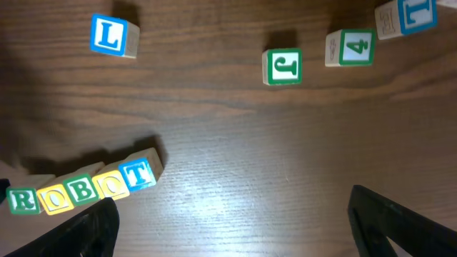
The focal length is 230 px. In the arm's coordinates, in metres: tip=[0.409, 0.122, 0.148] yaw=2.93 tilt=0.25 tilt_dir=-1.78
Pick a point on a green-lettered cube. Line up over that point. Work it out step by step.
Green-lettered cube: at (350, 43)
Where the gripper would land: (227, 133)
Error right in the image ≈ 0.106 m
Error up in the image ≈ 0.088 m
Image right, in the arm's axes = (cos(yaw), sin(yaw)) = (cos(2.93), sin(2.93)) = (-0.978, 0.210)
Image up, in the arm's axes = (-sin(yaw), cos(yaw)) = (-0.210, -0.978)
Move = error right * image right + error up * image up = 0.106 * (-0.978, 0.210) + 0.088 * (-0.210, -0.978) = (-0.122, -0.064) m
Target = tip + move = (0.409, 0.122) + (-0.122, -0.064) = (0.287, 0.058) m
Distance to move = sqrt((-0.122)^2 + (-0.064)^2) = 0.138 m
Already lined up (within 0.02 m)? 0.138 >= 0.02, so no
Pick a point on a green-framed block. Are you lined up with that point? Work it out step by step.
Green-framed block: at (78, 185)
Where the gripper would land: (227, 133)
Error right in the image ≈ -0.142 m
Error up in the image ≈ -0.045 m
Image right, in the arm's axes = (cos(yaw), sin(yaw)) = (cos(2.93), sin(2.93)) = (-0.978, 0.210)
Image up, in the arm's axes = (-sin(yaw), cos(yaw)) = (-0.210, -0.978)
Move = error right * image right + error up * image up = -0.142 * (-0.978, 0.210) + (-0.045) * (-0.210, -0.978) = (0.148, 0.014) m
Target = tip + move = (0.409, 0.122) + (0.148, 0.014) = (0.557, 0.136) m
Distance to move = sqrt(0.148^2 + 0.014^2) = 0.149 m
Lined up (within 0.02 m)? 0.149 >= 0.02, so no
